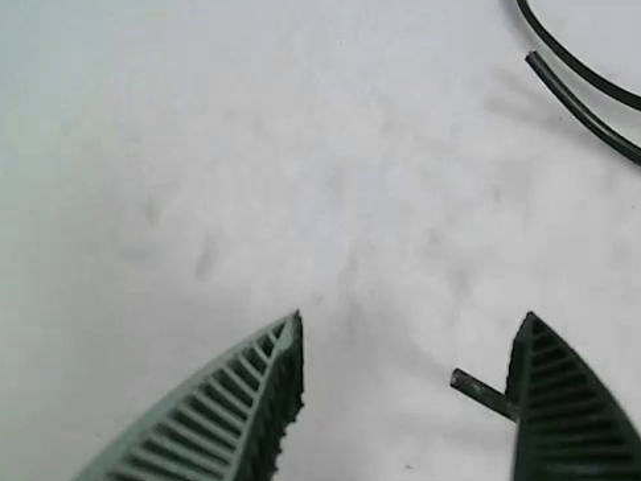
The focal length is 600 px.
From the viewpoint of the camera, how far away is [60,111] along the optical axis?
23.7 centimetres

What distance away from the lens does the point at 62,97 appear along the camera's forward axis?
24.1cm

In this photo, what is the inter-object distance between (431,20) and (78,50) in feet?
0.478

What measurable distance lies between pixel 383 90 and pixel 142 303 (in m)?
0.111

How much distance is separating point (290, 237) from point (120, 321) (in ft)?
0.198

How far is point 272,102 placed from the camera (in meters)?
0.221

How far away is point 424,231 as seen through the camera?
18.8cm

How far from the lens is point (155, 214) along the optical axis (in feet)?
0.685

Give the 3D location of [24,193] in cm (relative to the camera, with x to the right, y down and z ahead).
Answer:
(-10.9, -1.7, 22.3)

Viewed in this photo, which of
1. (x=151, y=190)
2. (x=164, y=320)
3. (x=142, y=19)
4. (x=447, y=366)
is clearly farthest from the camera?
(x=142, y=19)

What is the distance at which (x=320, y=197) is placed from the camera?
200 millimetres

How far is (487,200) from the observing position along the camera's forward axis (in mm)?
189

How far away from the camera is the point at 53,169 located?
0.225 metres

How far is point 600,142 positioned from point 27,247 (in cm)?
19.7

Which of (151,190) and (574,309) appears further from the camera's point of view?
(151,190)

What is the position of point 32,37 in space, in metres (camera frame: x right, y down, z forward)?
(-0.124, -0.087, 0.259)

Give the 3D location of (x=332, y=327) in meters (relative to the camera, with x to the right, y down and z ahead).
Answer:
(0.004, 0.026, 0.181)

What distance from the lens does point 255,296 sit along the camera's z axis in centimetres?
18.9

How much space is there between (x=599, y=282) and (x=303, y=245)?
0.090 meters

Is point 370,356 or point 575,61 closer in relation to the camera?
point 370,356

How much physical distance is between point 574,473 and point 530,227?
0.111 m

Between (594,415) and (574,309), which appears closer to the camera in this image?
(594,415)

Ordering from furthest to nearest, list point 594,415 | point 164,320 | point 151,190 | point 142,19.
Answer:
point 142,19 → point 151,190 → point 164,320 → point 594,415
